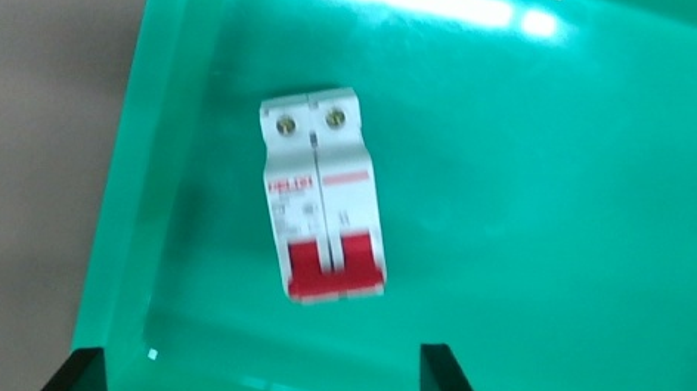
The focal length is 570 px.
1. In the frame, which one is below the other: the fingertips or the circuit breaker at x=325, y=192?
The fingertips appear below the circuit breaker at x=325, y=192 in the frame.
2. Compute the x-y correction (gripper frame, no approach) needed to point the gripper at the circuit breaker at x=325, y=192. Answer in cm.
To center the circuit breaker at x=325, y=192 on the tool axis, the gripper moves 1.9 cm to the right and 4.4 cm up.
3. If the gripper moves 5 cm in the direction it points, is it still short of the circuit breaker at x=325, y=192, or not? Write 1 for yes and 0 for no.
0
